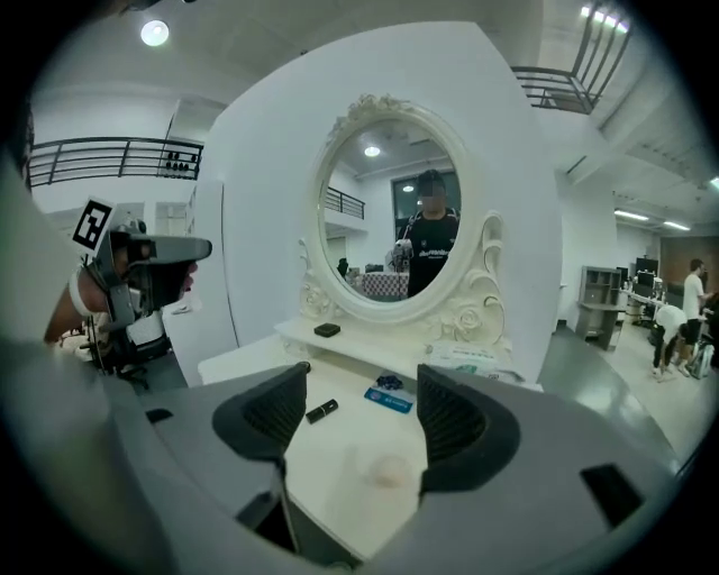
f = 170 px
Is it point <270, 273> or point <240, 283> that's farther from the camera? point <240, 283>
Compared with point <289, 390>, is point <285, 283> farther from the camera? Yes
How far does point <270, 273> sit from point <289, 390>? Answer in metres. 0.840
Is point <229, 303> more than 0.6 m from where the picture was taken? Yes
